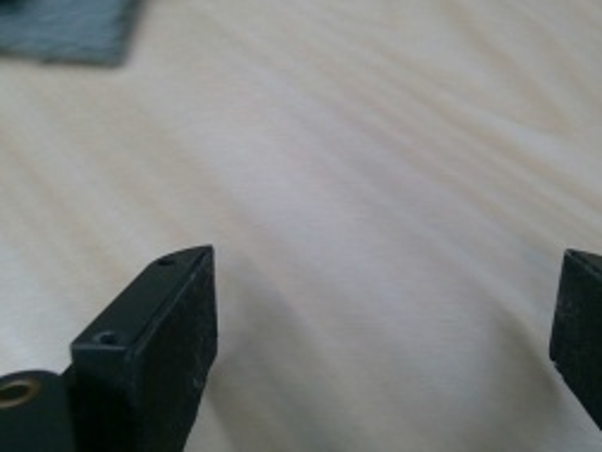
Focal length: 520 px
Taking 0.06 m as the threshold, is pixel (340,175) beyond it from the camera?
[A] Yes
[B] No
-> A
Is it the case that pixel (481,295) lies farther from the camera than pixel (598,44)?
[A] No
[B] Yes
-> A
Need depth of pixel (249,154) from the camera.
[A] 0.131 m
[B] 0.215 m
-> A
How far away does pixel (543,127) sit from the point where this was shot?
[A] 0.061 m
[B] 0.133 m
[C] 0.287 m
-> B
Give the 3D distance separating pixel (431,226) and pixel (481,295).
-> 0.020 m
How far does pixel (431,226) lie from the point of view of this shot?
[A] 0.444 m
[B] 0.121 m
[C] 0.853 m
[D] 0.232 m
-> B
